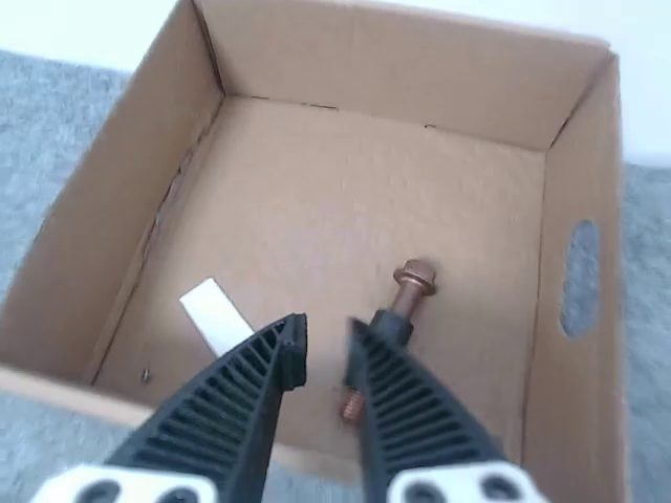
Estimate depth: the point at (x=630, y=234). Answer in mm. Approx. 242 mm.
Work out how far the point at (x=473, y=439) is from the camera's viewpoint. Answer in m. Approx. 0.086 m.
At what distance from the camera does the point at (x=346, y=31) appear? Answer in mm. Approx. 221 mm.
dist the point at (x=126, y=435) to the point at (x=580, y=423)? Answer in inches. Approx. 6.9 in.
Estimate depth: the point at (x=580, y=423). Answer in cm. Approx. 15.9 cm.
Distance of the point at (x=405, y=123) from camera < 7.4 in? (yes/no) No.
